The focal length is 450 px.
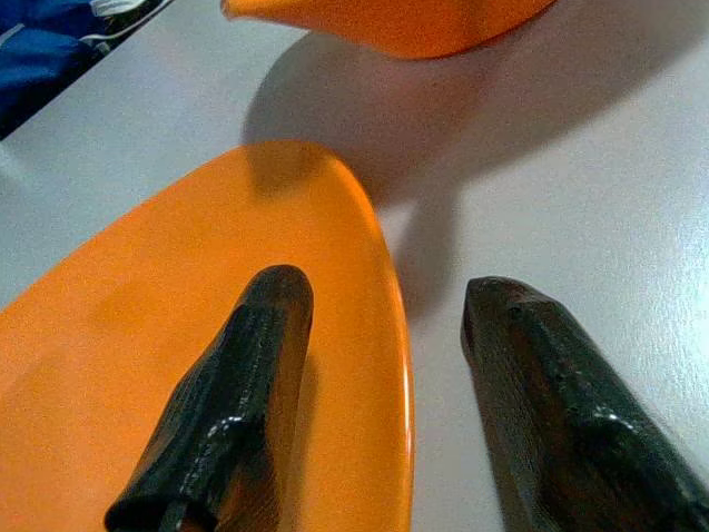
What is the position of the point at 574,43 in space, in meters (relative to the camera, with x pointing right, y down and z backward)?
(0.067, -0.067, -0.135)

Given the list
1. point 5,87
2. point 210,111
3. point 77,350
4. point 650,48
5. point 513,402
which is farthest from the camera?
point 5,87

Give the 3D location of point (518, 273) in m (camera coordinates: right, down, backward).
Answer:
(0.038, 0.002, -0.103)

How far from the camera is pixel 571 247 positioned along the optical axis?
0.102 m

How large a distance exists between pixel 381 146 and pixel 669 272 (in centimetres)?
9.5

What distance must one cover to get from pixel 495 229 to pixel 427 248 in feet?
0.059

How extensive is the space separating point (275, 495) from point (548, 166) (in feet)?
0.332

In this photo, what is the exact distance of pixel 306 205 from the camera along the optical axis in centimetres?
14.8

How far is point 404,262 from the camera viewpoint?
12.1 cm

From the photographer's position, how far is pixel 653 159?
0.105m

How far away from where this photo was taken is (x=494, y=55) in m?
0.151

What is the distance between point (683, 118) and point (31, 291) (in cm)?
26.0

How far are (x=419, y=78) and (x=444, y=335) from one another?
0.107 meters

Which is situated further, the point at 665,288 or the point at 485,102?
the point at 485,102

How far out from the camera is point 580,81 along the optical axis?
0.127 m

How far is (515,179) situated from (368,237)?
43 millimetres

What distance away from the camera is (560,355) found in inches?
2.71

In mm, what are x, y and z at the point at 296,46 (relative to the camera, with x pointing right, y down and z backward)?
(-31, -117, -237)

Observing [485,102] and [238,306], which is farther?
[485,102]

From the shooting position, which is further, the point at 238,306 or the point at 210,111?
the point at 210,111

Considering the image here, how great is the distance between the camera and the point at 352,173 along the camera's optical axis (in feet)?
0.458

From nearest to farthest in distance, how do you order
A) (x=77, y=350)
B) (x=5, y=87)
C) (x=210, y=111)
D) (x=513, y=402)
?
(x=513, y=402), (x=77, y=350), (x=210, y=111), (x=5, y=87)

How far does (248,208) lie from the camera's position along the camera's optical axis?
17.1 cm
